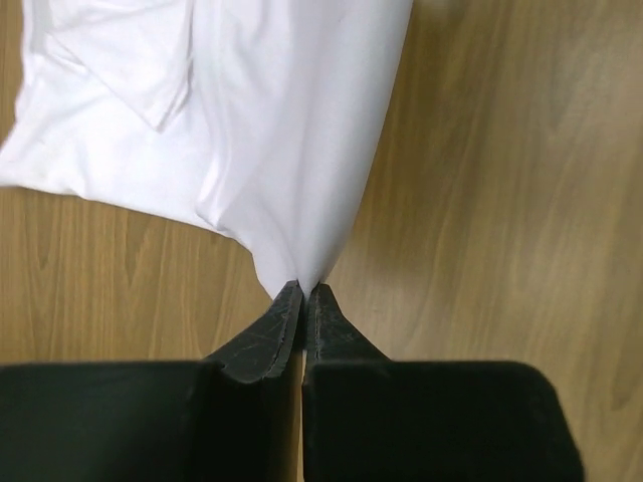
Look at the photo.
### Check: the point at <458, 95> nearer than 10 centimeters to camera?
Nope

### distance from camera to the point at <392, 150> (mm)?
254

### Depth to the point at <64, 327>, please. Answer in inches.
13.7

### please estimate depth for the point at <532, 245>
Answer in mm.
239

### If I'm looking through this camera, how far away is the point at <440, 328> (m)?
0.261

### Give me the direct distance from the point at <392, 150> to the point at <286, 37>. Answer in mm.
95

